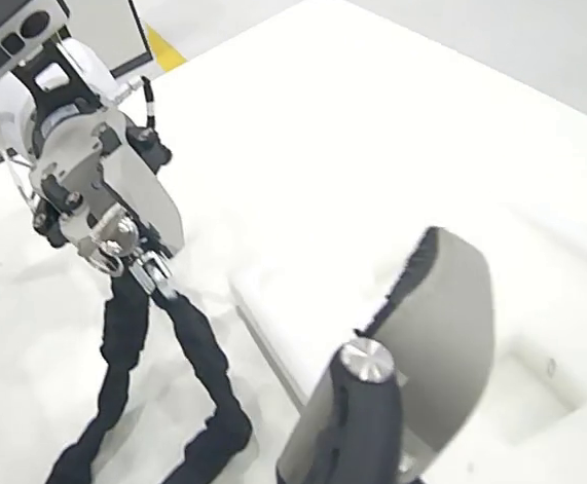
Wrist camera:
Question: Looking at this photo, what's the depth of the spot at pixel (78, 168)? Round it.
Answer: 0.27 m

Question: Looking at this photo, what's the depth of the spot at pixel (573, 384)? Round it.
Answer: 0.31 m

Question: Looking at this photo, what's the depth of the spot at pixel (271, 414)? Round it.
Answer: 0.35 m

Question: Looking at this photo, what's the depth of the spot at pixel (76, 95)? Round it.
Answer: 0.30 m

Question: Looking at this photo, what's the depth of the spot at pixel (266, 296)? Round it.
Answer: 0.36 m

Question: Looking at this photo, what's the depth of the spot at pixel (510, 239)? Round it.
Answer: 0.37 m

